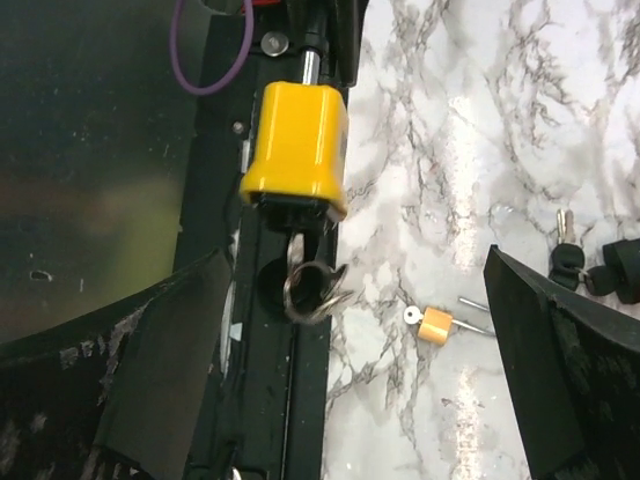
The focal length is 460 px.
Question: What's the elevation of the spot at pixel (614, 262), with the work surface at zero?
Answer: Its height is 0.8 in.

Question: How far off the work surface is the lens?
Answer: It's 17.2 in up.

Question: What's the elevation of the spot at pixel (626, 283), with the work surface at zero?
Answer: Its height is 1.1 in.

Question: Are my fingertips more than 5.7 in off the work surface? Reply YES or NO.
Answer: YES

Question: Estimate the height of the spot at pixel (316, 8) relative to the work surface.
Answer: It's 12.3 in up.

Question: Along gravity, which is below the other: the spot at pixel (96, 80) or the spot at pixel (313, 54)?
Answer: The spot at pixel (96, 80) is lower.

